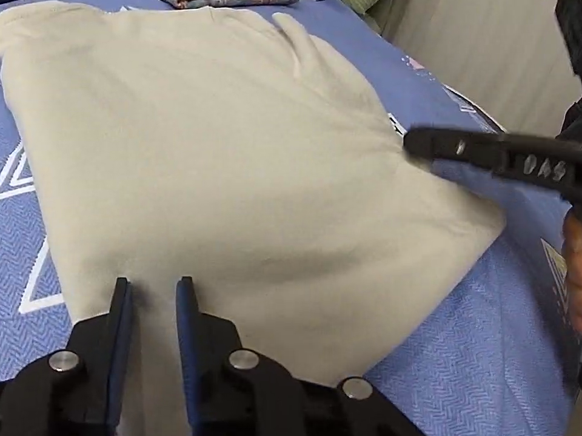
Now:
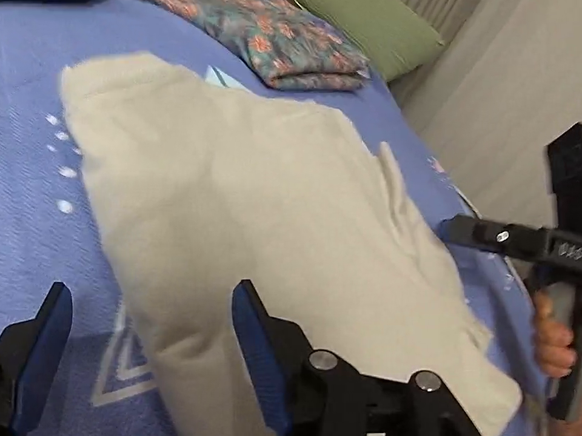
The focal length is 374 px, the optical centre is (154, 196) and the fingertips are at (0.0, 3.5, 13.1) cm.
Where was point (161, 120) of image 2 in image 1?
[55, 32]
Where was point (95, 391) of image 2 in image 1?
out of view
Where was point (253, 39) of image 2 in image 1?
out of view
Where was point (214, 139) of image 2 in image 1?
[104, 43]
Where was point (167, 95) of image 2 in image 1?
[61, 18]
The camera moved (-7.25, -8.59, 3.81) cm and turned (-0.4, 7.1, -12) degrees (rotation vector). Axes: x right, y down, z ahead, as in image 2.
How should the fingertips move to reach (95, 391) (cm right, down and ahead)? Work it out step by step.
In image 1: out of view, so can't triangulate
Depth ~ 11.1 cm
Right of the camera ~ -2.0 cm
Down from the camera ~ 6.5 cm
Offset = (right, down, depth) - fingertips = (-2.0, 6.5, 11.1) - (0.0, 3.5, 13.1) = (-2.0, 3.0, -2.0) cm
Would closing now pinch that exact spot? no
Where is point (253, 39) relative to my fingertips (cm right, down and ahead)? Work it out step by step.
In image 1: out of view, so can't triangulate
Depth ~ 29.7 cm
Right of the camera ~ 8.6 cm
Down from the camera ~ -13.7 cm
Offset = (right, down, depth) - fingertips = (8.6, -13.7, 29.7) - (0.0, 3.5, 13.1) = (8.6, -17.2, 16.6) cm
Would closing now pinch that exact spot? no
